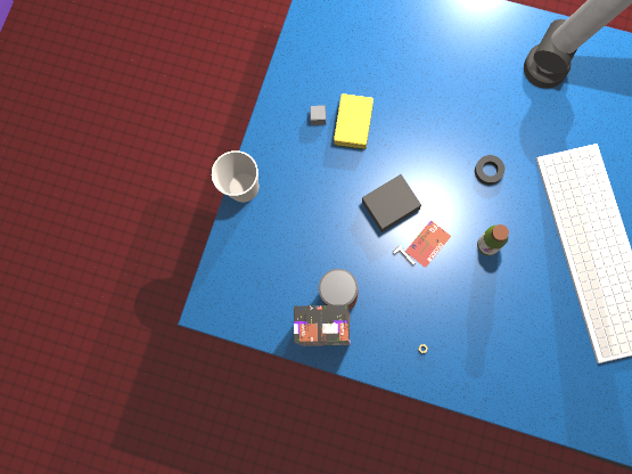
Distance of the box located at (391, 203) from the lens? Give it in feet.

4 ft

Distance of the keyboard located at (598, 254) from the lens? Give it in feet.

4 ft

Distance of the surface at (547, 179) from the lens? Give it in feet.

4 ft

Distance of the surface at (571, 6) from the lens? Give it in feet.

7 ft

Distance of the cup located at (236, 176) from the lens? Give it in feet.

5 ft

